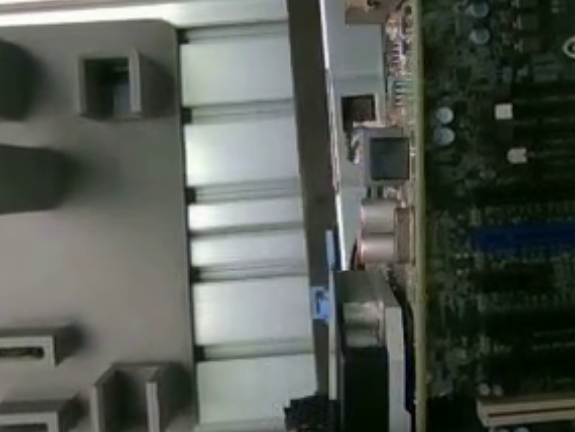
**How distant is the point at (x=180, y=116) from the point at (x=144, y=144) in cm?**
~2.3 centimetres

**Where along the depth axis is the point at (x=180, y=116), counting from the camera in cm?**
About 40.1 centimetres from the camera.

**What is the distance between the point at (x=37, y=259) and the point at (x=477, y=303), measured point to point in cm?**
About 21.7 centimetres, straight-line.

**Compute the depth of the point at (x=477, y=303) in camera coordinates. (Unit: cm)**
About 37.8 centimetres.

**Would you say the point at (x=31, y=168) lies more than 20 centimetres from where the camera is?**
Yes.

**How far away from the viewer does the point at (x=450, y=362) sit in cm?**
38.0 centimetres, roughly.

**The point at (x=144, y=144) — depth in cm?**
Roughly 39.9 centimetres.

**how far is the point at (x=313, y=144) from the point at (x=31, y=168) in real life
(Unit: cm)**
Somewhere around 12.9 centimetres.

